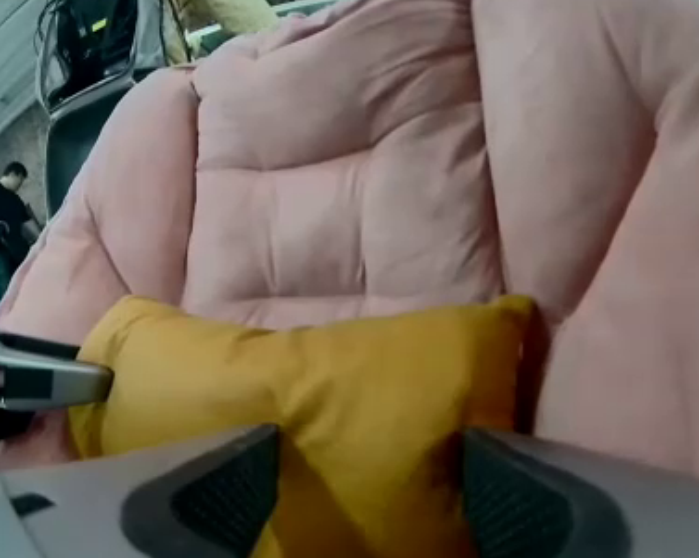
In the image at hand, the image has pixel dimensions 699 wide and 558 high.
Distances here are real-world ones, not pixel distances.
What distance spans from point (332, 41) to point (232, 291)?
10.80 inches

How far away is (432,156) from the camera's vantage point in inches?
8.34

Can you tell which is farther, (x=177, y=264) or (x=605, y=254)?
(x=177, y=264)

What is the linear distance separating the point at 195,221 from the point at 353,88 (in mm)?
236

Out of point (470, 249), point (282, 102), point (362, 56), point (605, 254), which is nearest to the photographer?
point (605, 254)

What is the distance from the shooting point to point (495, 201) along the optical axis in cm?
18.4

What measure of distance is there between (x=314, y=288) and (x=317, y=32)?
0.267 m

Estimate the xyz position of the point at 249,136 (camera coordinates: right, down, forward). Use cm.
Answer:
(-11.2, -15.8, 28.6)

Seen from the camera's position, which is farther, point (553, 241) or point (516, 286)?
point (516, 286)

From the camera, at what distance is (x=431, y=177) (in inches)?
8.25

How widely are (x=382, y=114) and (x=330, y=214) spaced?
0.345 feet

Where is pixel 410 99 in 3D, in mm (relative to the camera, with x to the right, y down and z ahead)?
(53, -161, 222)

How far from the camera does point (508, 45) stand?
0.509ft

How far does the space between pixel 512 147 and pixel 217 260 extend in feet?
0.963

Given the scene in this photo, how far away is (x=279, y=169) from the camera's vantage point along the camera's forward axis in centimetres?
29.9

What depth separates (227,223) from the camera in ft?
0.978

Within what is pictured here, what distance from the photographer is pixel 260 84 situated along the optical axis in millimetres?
263

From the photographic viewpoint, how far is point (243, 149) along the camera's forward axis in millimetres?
295

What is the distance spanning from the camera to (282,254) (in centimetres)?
27.5

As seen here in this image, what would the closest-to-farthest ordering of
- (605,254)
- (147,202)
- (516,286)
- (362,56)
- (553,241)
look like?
(605,254) < (553,241) < (516,286) < (362,56) < (147,202)

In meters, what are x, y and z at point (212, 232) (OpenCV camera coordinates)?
(-0.156, -0.053, 0.303)

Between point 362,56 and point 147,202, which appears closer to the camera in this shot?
point 362,56

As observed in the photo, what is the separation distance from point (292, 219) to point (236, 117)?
0.144 m
